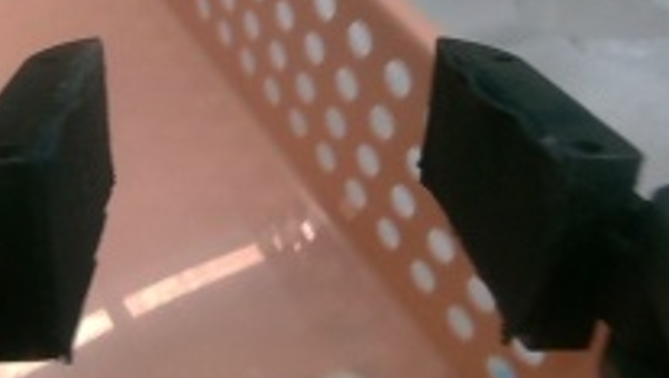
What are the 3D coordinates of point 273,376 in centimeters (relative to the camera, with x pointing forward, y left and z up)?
(19.0, 1.7, -5.0)

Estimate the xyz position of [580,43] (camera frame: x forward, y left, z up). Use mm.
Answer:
(284, -94, 57)

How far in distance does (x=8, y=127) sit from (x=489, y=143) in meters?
0.061

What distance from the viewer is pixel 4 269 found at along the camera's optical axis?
76 mm

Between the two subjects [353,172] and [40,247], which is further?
[353,172]

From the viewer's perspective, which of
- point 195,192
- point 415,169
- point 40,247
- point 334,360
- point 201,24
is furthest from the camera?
point 201,24

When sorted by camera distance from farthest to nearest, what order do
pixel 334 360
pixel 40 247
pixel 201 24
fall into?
pixel 201 24 → pixel 334 360 → pixel 40 247

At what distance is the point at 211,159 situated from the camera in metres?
0.226

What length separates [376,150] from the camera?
0.609 feet

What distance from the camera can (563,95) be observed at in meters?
0.096

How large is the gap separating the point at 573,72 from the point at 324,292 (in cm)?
13.5

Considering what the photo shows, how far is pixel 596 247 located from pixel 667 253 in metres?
0.010

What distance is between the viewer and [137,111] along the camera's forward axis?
0.232 meters

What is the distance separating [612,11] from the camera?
297 mm

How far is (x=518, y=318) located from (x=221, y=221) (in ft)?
0.447

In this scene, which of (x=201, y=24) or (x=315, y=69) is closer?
(x=315, y=69)

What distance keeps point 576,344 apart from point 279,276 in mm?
125

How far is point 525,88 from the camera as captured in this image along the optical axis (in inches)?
3.84

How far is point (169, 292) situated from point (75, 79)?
0.381 feet

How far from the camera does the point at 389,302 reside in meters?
0.207

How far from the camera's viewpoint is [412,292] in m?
0.199

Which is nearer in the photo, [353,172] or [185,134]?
[353,172]

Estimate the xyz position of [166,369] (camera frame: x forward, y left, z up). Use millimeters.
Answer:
(187, 45, -48)
